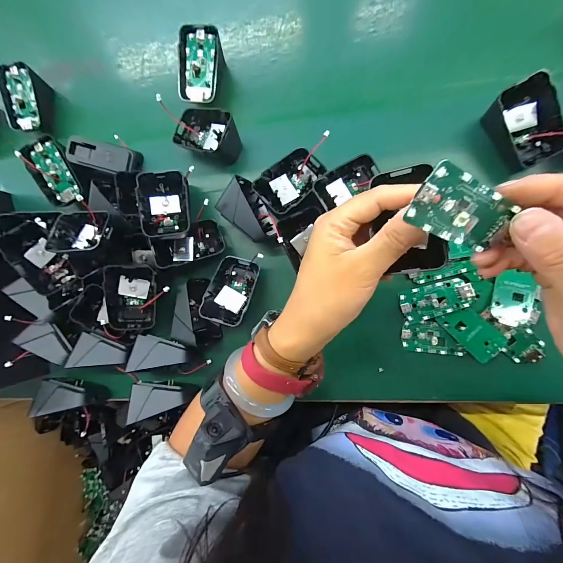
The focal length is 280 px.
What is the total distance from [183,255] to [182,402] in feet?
0.48

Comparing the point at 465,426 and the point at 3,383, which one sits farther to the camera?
the point at 465,426

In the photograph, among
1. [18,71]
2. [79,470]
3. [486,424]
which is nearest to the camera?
[18,71]

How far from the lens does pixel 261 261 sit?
1.025ft

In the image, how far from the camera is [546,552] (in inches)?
5.88

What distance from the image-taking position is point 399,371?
29.4cm

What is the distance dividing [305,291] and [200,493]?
18.2 cm

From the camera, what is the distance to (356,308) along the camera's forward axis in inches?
7.19

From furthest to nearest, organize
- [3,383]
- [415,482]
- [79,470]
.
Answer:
[79,470] > [3,383] > [415,482]

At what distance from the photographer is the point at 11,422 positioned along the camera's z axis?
1.627ft

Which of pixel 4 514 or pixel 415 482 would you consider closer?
pixel 415 482

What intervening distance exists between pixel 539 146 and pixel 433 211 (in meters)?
0.21

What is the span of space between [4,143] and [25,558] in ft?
2.33

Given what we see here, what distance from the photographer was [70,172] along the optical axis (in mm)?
312

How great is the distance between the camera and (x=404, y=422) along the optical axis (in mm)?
280

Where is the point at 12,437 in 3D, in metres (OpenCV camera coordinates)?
(-0.476, 0.277, 0.500)

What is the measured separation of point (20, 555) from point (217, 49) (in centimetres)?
86.3

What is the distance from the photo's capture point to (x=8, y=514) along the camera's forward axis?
496 mm

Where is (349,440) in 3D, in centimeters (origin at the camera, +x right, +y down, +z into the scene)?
(5.4, 12.7, 22.4)

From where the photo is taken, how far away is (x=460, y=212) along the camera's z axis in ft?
0.47

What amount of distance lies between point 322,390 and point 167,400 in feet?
0.52

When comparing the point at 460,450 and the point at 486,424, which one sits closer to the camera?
the point at 460,450

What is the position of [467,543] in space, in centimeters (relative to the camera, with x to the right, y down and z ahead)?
(10.0, 14.1, 15.2)
